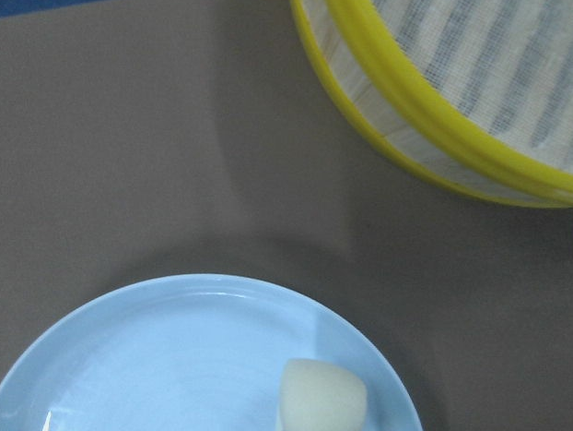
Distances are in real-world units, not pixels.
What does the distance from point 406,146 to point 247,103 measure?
0.070 metres

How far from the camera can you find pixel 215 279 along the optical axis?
0.176m

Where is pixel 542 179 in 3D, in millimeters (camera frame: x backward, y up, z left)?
(-121, 10, -72)

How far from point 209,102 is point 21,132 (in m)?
0.077

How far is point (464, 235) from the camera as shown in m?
0.186

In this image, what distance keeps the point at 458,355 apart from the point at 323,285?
0.066 metres

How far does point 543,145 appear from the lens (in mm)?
172

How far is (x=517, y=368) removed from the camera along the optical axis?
0.612 feet

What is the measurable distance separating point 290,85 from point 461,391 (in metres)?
0.149

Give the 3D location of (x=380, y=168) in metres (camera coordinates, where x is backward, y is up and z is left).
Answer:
(-0.186, 0.020, -0.039)

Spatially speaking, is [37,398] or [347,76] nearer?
[347,76]

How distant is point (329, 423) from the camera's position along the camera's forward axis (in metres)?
0.144

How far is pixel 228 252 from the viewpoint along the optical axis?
190mm

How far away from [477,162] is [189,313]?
4.88 inches

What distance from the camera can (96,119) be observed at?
0.625 ft

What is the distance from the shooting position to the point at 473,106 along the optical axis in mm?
175

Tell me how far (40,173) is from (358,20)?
5.72 inches

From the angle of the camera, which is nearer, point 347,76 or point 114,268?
point 347,76

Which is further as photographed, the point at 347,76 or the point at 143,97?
the point at 143,97

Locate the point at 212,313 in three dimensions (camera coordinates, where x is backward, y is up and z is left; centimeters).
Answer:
(-18.5, -3.9, 3.0)

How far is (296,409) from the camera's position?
0.146m
